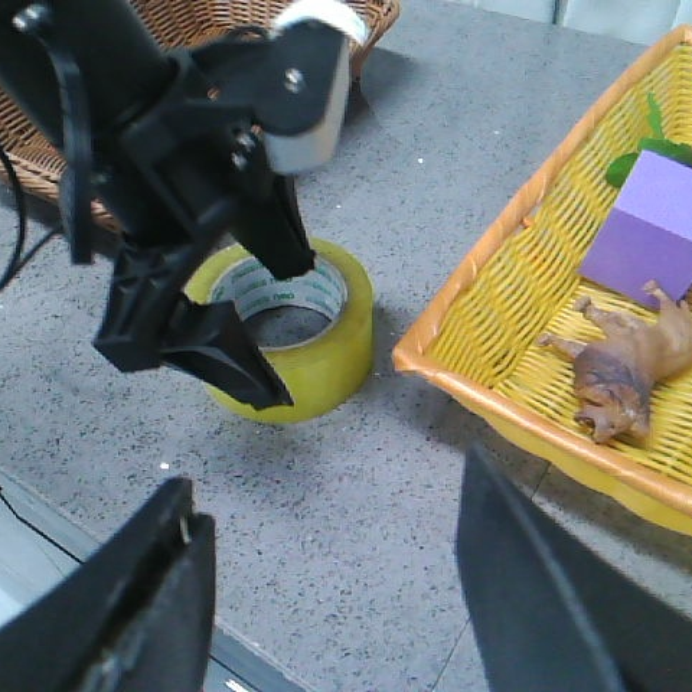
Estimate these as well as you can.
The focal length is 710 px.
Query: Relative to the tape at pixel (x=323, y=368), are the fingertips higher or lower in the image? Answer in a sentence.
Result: In the image, the fingertips appear lower than the tape at pixel (x=323, y=368).
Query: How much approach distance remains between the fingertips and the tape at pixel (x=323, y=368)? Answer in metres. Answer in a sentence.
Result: Projected onto the approach axis, the distance from the fingertips to the tape at pixel (x=323, y=368) comes to 0.251 metres.
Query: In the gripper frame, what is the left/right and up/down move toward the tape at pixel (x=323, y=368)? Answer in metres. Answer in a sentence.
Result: In gripper coordinates, pointing the fingers straight at the tape at pixel (x=323, y=368) calls for a shift of 0.001 metres to the left and 0.082 metres down.
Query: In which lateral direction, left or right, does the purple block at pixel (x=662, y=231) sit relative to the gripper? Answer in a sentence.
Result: Compared with the jaws, the purple block at pixel (x=662, y=231) is off to the right.
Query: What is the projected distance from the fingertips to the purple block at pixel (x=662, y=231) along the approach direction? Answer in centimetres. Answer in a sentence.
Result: Along where the gripper points, the separation between its tips and the purple block at pixel (x=662, y=231) is 29.2 centimetres.
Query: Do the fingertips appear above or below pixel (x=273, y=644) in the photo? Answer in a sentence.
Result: In the photo, the fingertips are above pixel (x=273, y=644).
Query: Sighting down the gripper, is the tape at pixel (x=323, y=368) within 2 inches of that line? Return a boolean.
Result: false
